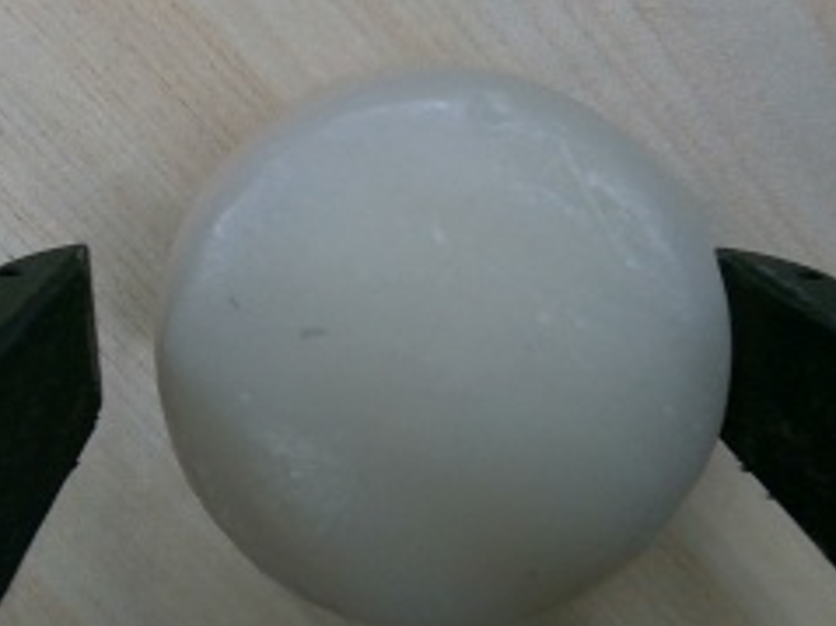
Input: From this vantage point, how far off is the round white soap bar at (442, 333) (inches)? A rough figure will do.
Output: Its depth is about 3 in.
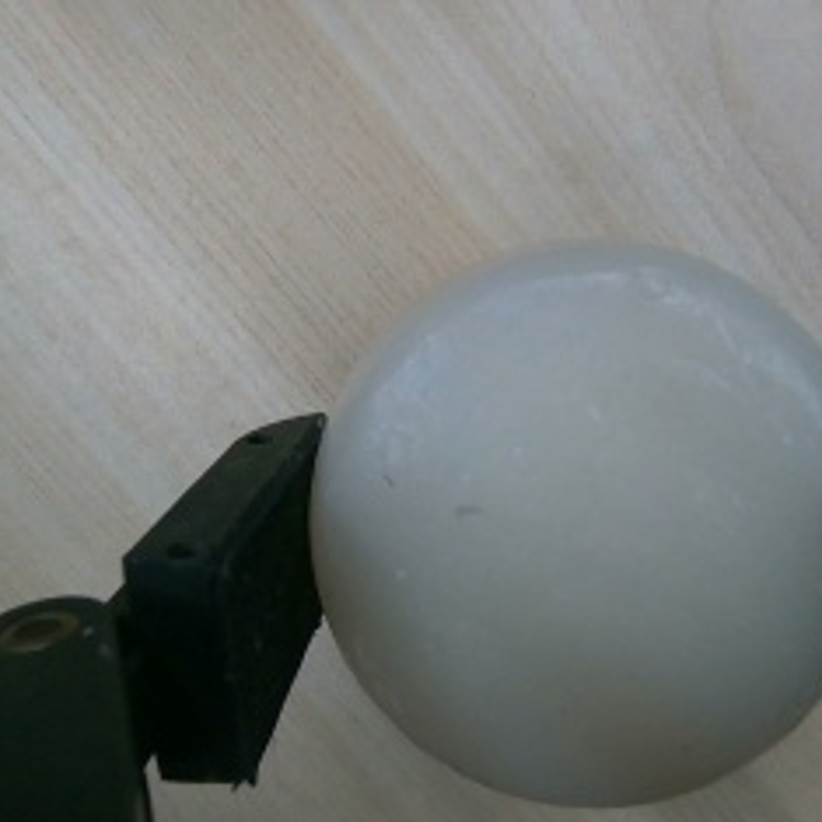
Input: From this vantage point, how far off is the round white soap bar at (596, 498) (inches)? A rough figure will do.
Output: Its depth is about 3 in.
